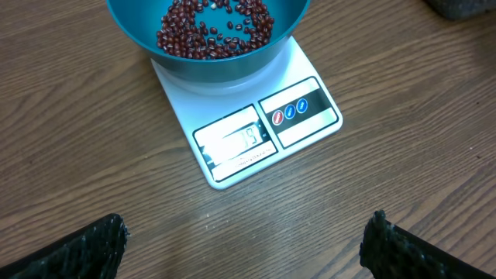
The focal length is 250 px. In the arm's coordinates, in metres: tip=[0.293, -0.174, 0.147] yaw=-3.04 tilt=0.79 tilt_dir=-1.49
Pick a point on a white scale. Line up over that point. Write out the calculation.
White scale: at (252, 118)
Going straight down, the gripper lands at: (244, 228)
Gap right in the picture: about 0.006 m
Gap up in the picture: about 0.103 m
Picture right, in the arm's axes = (cos(yaw), sin(yaw)) = (cos(-3.04), sin(-3.04)) = (-0.995, -0.101)
Picture up, in the arm's axes = (-sin(yaw), cos(yaw)) = (0.101, -0.995)
Move = gap right * picture right + gap up * picture up = 0.006 * (-0.995, -0.101) + 0.103 * (0.101, -0.995) = (0.004, -0.103) m
New position = tip + move = (0.293, -0.174) + (0.004, -0.103) = (0.297, -0.277) m
Length of the move = sqrt(0.004^2 + (-0.103)^2) = 0.103 m
Lined up already (within 0.02 m)? 0.103 >= 0.02, so no
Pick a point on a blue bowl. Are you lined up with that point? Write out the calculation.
Blue bowl: at (136, 14)
Going straight down, the gripper lands at: (244, 228)
Gap right in the picture: about -0.098 m
Gap up in the picture: about 0.179 m
Picture right, in the arm's axes = (cos(yaw), sin(yaw)) = (cos(-3.04), sin(-3.04)) = (-0.995, -0.101)
Picture up, in the arm's axes = (-sin(yaw), cos(yaw)) = (0.101, -0.995)
Move = gap right * picture right + gap up * picture up = -0.098 * (-0.995, -0.101) + 0.179 * (0.101, -0.995) = (0.116, -0.168) m
New position = tip + move = (0.293, -0.174) + (0.116, -0.168) = (0.409, -0.342) m
Length of the move = sqrt(0.116^2 + (-0.168)^2) = 0.204 m
Lined up (within 0.02 m)? 0.204 >= 0.02, so no
